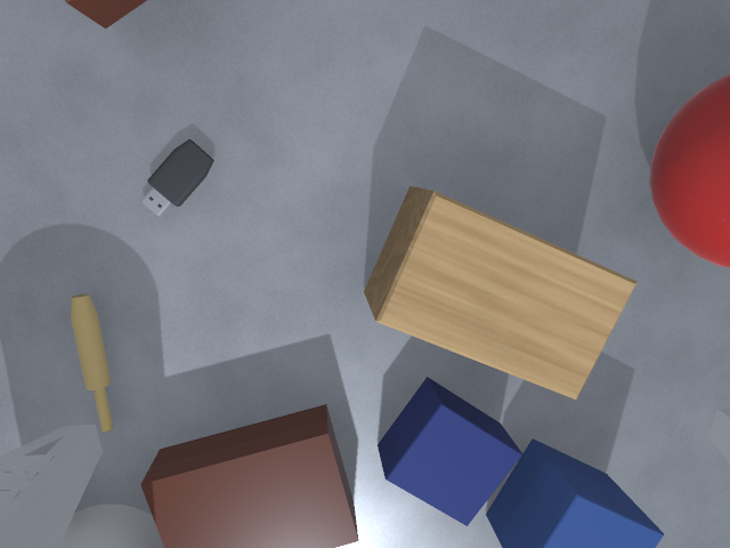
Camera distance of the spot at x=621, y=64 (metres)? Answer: 0.191 m
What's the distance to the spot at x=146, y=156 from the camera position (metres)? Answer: 0.182 m
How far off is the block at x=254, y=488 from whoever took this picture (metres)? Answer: 0.185 m
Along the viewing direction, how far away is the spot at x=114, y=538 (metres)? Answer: 0.190 m
